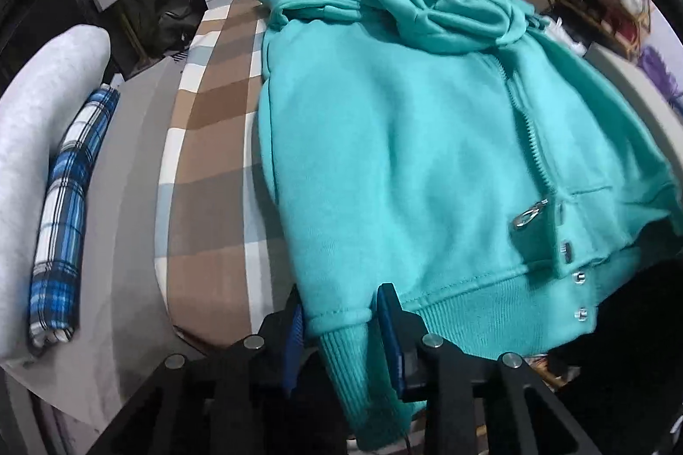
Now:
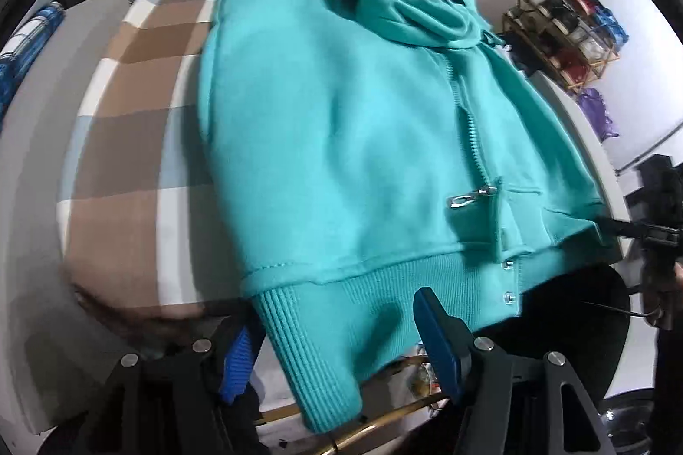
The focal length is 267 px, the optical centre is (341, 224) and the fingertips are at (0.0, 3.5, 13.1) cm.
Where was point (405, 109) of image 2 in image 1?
[461, 126]
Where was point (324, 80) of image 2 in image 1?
[375, 114]
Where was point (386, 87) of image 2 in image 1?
[440, 107]
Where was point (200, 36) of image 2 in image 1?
[255, 91]
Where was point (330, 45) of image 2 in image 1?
[376, 74]
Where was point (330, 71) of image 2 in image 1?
[380, 103]
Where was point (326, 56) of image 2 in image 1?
[374, 87]
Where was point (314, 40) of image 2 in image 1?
[359, 73]
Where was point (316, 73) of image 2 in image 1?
[367, 108]
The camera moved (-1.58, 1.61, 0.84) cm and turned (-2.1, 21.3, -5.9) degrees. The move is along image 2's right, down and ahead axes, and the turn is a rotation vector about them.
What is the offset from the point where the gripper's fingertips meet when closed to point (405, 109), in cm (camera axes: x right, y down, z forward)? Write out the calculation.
Same point in image 1: (461, 126)
Lens distortion: too large to triangulate
Depth ≈ 15.9 cm
Right of the camera ≈ 4.1 cm
Down from the camera ≈ -7.5 cm
From the fingertips = (right, down, depth) − fingertips = (4.1, -7.5, 15.9) − (0.0, 3.5, 13.1) = (4.1, -11.0, 2.8) cm
Would closing now pinch that exact spot? no
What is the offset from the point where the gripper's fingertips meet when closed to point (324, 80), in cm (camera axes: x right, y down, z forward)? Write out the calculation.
Same point in image 1: (375, 114)
Lens distortion: too large to triangulate
Depth ≈ 14.2 cm
Right of the camera ≈ -1.0 cm
Down from the camera ≈ -8.6 cm
From the fingertips = (right, down, depth) − fingertips = (-1.0, -8.6, 14.2) − (0.0, 3.5, 13.1) = (-1.0, -12.1, 1.1) cm
Would closing now pinch that exact spot? no
